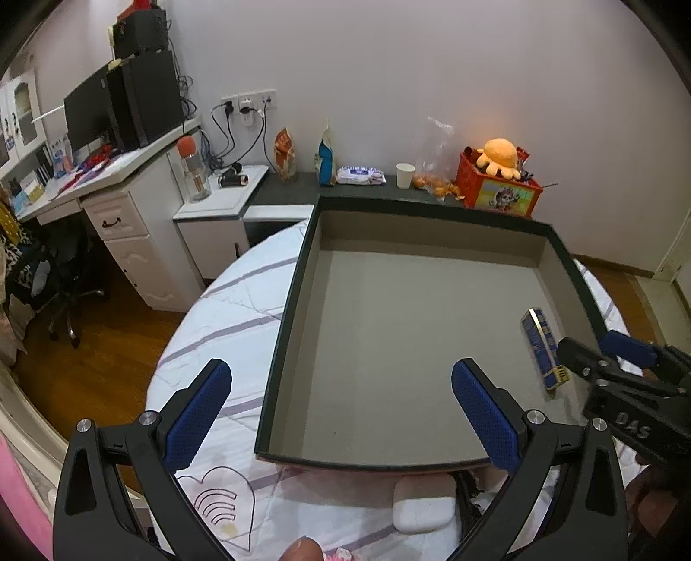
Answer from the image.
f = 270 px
<question>How far from the camera would you say pixel (336, 359) is? Give it in m. Digits only.</question>
<answer>0.202</answer>
<question>Pixel (336, 359) is how far from pixel (114, 232)? Give it in m. Digits only.</question>
<answer>0.997</answer>
<question>What's the distance to pixel (241, 336) from the camera position? Give it in m. Digits only.</question>
<answer>0.216</answer>
<question>Is pixel (303, 140) less than 2 m away from where the picture was taken? Yes or no?</question>
<answer>yes</answer>
<question>I need to know which of pixel (501, 442) and pixel (114, 232) is farther from the camera.</question>
<answer>pixel (114, 232)</answer>
<question>Tell me which of pixel (225, 384) and pixel (524, 96) is more distant from the lens.</question>
<answer>pixel (524, 96)</answer>
